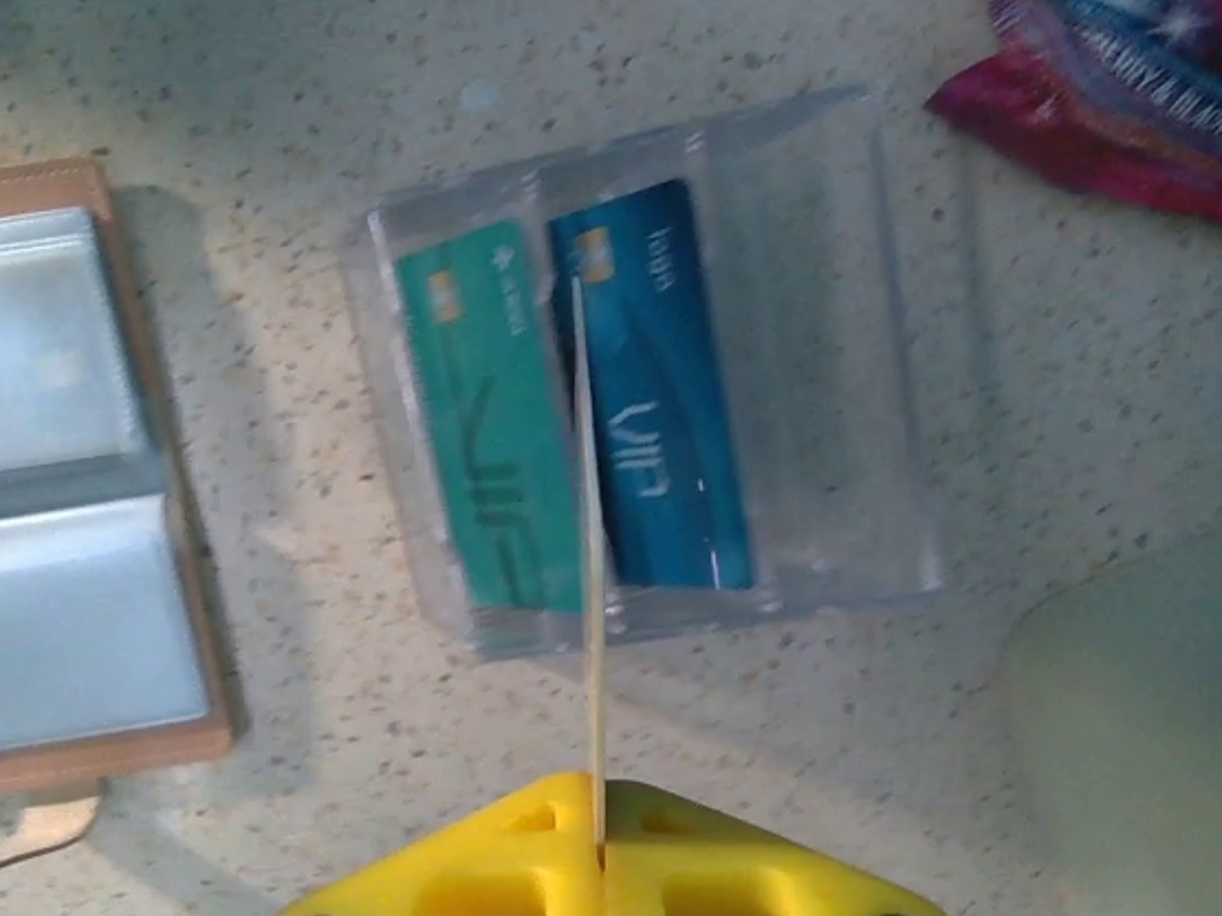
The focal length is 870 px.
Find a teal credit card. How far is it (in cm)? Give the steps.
Pixel: (478, 337)
Edge pixels: (459, 238), (533, 608)
Size in pixels = √((533 - 459)² + (608 - 238)²) = 377 px
Real size ≈ 8.5 cm
Depth = focal length · real size / size in pixels = 870 · 8.5 / 377 = 19.6 cm
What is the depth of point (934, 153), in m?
0.22
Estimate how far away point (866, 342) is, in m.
0.23
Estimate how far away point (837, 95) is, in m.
0.22
